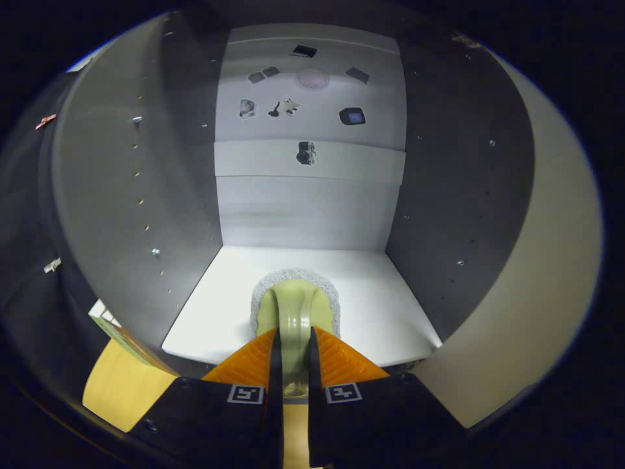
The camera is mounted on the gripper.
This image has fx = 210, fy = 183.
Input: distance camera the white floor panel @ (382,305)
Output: approx. 0.303 metres
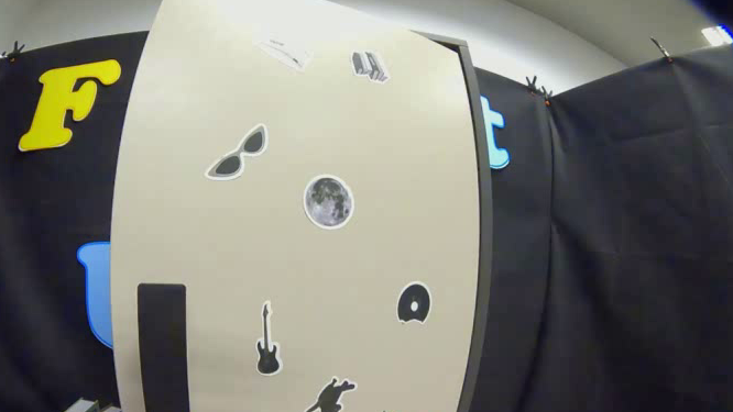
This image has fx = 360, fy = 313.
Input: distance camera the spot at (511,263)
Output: approx. 0.972 metres
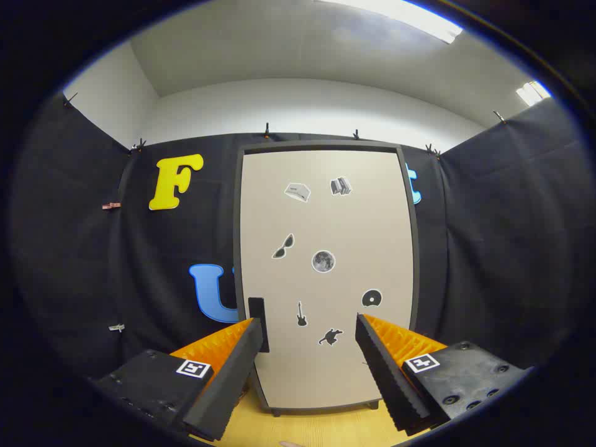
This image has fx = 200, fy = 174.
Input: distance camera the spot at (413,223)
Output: approx. 0.355 metres
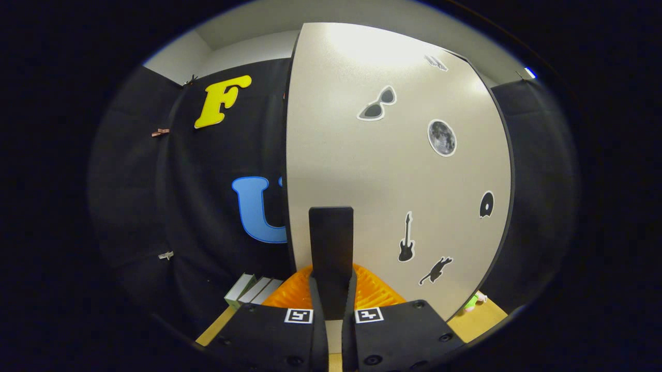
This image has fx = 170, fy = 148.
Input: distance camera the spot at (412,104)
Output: approx. 0.138 metres
